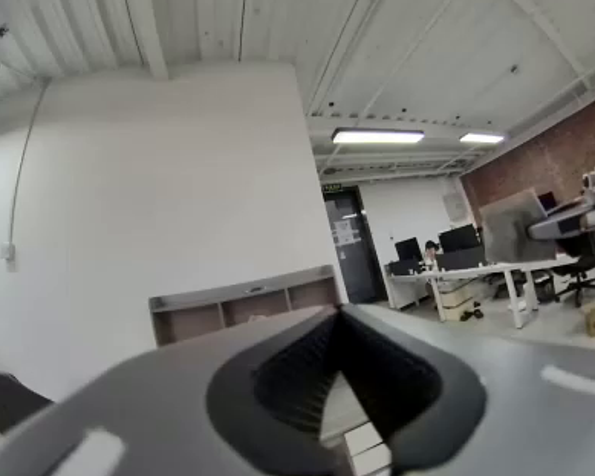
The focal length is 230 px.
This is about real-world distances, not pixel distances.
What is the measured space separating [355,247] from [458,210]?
2805mm

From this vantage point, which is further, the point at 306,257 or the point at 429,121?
the point at 429,121

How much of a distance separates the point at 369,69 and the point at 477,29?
1.101 m

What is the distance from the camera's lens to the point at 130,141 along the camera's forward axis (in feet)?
3.769

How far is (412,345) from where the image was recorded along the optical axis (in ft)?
0.233

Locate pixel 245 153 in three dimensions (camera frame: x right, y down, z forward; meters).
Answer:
(-0.315, -0.485, 1.291)

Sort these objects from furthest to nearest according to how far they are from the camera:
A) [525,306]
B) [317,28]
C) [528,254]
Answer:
[525,306]
[317,28]
[528,254]

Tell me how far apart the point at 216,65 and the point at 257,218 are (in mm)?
1180

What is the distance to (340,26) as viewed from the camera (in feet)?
3.953

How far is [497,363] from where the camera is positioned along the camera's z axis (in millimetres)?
50

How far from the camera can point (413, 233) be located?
4.293m

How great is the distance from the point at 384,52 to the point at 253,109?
126.1 cm

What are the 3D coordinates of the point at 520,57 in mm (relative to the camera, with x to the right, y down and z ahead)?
(2457, -1940, 1332)

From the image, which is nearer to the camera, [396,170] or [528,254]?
[528,254]

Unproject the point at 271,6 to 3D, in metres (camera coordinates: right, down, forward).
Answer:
(-0.221, -1.417, 1.016)

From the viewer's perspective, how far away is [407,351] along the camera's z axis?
2.74 inches

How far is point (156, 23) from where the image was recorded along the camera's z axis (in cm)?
97.1

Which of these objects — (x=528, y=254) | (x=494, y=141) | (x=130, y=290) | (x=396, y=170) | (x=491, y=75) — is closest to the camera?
(x=528, y=254)

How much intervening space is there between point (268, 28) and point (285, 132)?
2.505 feet

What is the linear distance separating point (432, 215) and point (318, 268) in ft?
14.245

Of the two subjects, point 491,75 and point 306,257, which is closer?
point 306,257

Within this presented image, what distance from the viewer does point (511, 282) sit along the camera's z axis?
6.103ft

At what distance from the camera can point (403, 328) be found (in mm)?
84
